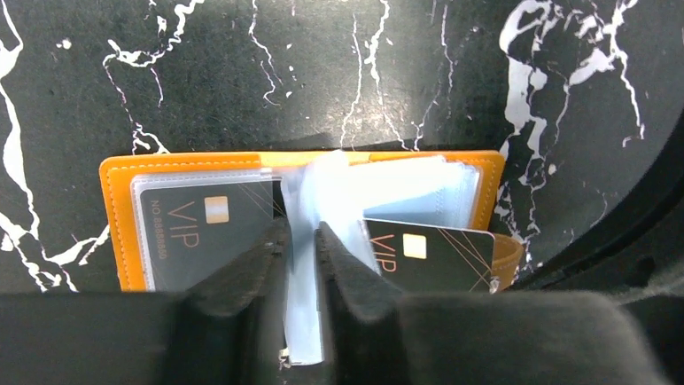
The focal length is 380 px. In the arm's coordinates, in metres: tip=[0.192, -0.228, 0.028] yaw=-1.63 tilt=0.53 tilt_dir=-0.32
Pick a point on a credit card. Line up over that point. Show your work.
Credit card: pixel (433, 258)
Going straight down, the gripper lands at: (299, 228)
Error right in the image ~ 0.049 m
Error up in the image ~ -0.007 m
Image right, in the arm's axes = (cos(yaw), sin(yaw)) = (cos(-1.63), sin(-1.63)) = (-0.059, -0.998)
Image up, in the arm's axes = (-sin(yaw), cos(yaw)) = (0.998, -0.059)
Move = error right * image right + error up * image up = 0.049 * (-0.059, -0.998) + (-0.007) * (0.998, -0.059) = (-0.010, -0.048) m
New position = tip + move = (0.192, -0.228) + (-0.010, -0.048) = (0.182, -0.276) m
Distance to move = sqrt((-0.010)**2 + (-0.048)**2) = 0.049 m
Already lined up (within 0.02 m)? 0.049 >= 0.02, so no
